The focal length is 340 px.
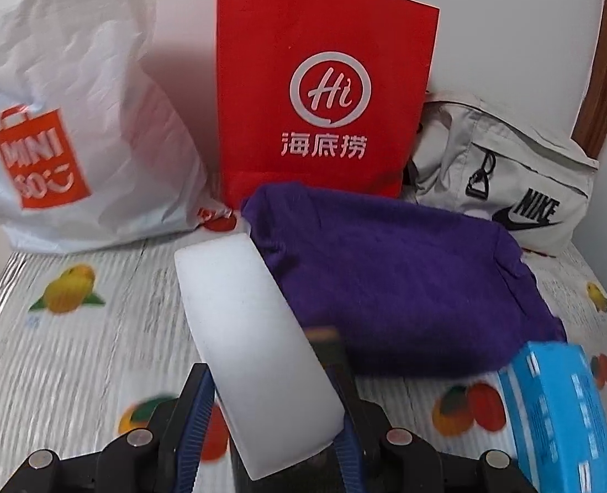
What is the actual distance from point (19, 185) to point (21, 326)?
136mm

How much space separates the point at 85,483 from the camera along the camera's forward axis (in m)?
0.051

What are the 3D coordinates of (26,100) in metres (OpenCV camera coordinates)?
(-0.206, -0.123, 0.179)

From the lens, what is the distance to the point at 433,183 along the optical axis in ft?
1.437

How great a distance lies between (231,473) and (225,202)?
302mm

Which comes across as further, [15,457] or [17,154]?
[17,154]

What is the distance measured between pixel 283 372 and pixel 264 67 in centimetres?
29.7

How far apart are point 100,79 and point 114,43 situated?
31 millimetres

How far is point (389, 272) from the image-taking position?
357 mm

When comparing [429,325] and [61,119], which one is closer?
[61,119]

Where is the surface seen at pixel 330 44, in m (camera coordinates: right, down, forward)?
(0.030, -0.199, 0.291)

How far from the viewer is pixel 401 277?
353 millimetres

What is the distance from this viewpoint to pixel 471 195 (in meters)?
0.396

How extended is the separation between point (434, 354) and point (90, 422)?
0.903ft

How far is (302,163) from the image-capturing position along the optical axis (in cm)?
37.9

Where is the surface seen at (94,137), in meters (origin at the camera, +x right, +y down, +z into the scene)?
(-0.159, -0.091, 0.220)

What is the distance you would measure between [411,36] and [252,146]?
215 millimetres

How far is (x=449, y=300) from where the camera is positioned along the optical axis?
336 millimetres

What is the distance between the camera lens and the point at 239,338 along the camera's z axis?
0.095 meters

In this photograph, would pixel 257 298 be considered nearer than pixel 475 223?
Yes

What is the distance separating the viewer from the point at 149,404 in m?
0.214

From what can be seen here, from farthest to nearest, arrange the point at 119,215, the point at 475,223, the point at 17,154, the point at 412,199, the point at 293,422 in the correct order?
the point at 412,199 → the point at 475,223 → the point at 119,215 → the point at 17,154 → the point at 293,422

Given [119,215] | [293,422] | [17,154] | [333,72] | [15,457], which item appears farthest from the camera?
[333,72]
